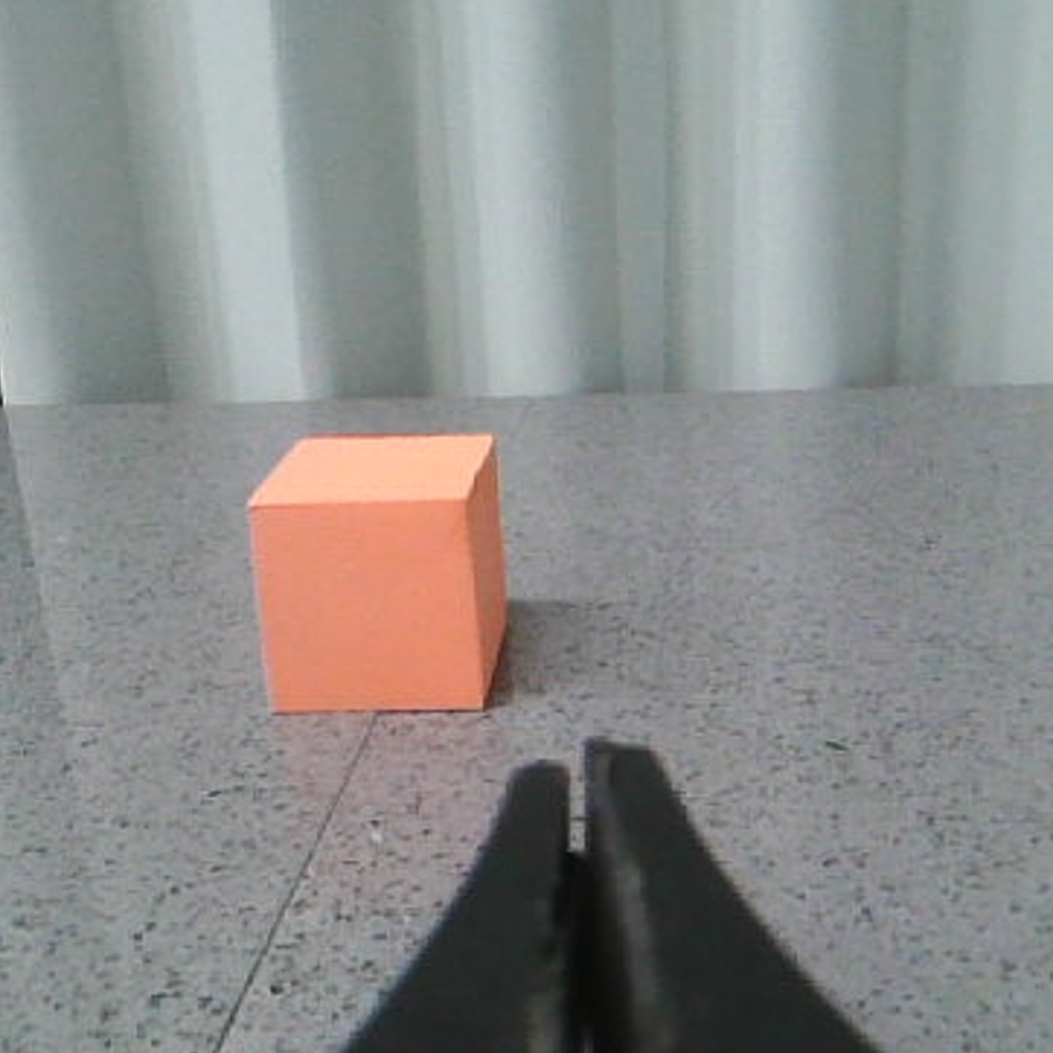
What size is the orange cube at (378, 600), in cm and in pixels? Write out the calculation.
Actual size ≈ 8.2 cm
Endpoints: (376, 436), (380, 707)
Size in the image = √((380 - 376)² + (707 - 436)²) = 271 px
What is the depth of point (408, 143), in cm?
72.0
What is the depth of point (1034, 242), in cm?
67.7
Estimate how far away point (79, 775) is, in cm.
37.1
